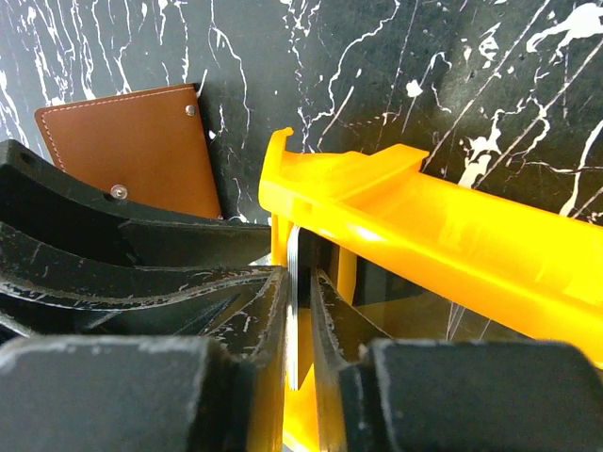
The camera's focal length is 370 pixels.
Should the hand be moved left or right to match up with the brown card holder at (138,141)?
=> Left
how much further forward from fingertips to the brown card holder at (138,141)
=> About 3.8in
